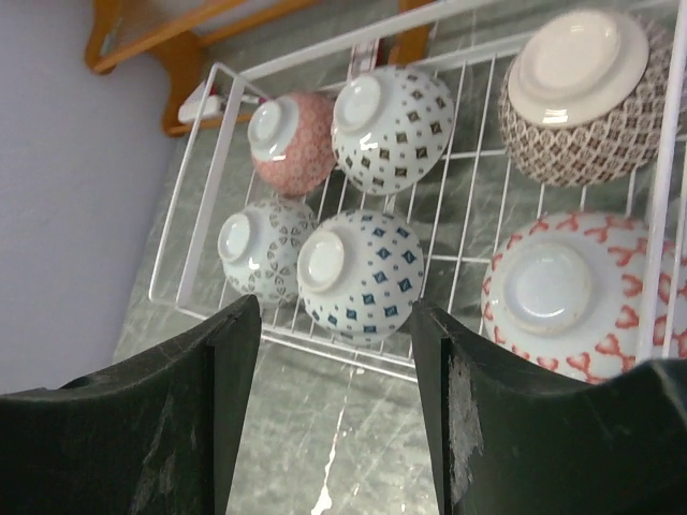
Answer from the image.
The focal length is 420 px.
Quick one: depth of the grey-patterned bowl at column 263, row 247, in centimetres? 38.7
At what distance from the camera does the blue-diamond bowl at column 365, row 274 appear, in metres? 0.309
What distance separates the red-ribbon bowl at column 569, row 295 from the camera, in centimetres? 21.3
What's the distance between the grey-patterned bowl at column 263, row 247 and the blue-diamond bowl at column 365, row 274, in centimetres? 12.1
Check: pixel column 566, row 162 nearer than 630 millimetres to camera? Yes.
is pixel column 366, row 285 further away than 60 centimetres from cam No.
